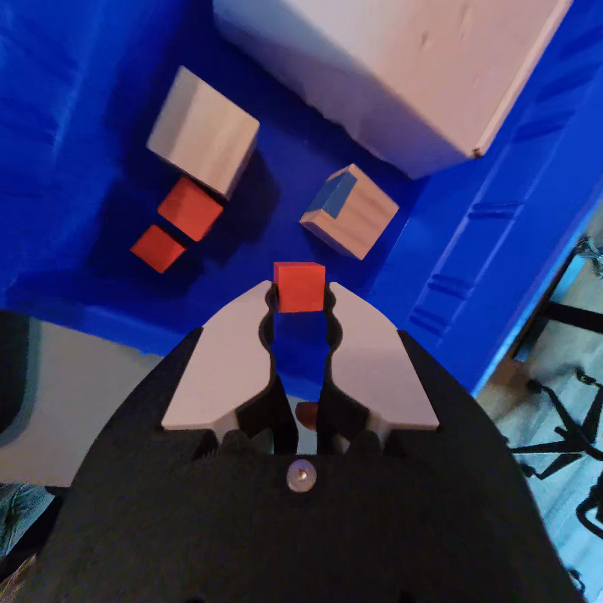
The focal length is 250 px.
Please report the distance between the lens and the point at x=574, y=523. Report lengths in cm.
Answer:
192.4 centimeters
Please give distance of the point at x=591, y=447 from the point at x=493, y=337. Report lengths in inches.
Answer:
74.0 inches
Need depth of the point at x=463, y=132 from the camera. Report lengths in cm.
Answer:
13.4 centimeters
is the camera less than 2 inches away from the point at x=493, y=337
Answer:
No
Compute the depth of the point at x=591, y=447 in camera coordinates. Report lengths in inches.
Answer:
48.9 inches
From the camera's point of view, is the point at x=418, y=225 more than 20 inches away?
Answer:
No
